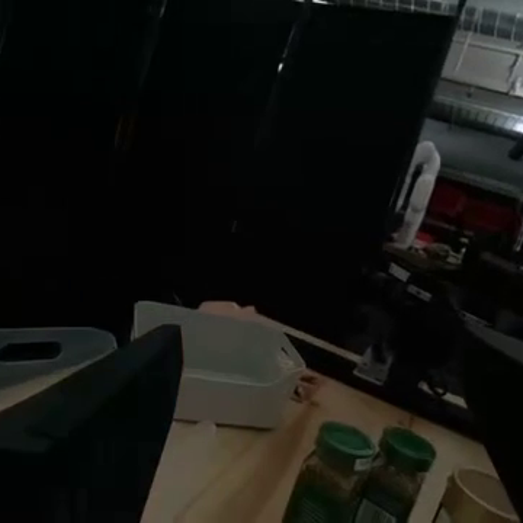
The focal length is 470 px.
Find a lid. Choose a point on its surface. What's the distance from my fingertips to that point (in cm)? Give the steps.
Where the fingertips would meet: pixel (324, 347), depth ~ 11.0 cm
Lid: pixel (408, 451), depth ~ 36.7 cm
Ahead = object depth - fingertip depth = 36.7 - 11.0 = 25.7 cm
Right of the fingertips ~ 9.0 cm
Down from the fingertips ~ 12.6 cm
Total distance = sqrt(ahead**2 + right**2 + down**2) = sqrt(25.7**2 + 9.0**2 + 12.6**2) = 30.0 cm
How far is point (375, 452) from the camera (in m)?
0.385
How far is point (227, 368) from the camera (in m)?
0.644
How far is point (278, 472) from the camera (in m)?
0.469
